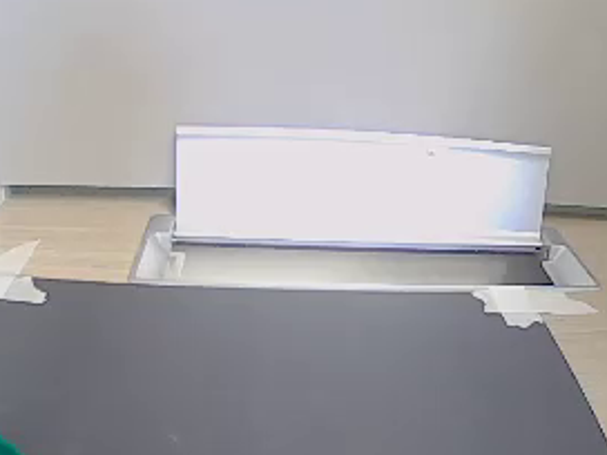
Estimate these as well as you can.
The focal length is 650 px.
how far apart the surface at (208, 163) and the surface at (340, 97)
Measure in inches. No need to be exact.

5 inches

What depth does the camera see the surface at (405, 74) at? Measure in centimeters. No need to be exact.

49 centimeters

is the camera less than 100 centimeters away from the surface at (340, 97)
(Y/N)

Y

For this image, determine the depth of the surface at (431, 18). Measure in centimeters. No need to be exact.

47 centimeters

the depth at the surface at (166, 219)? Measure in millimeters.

506 millimeters

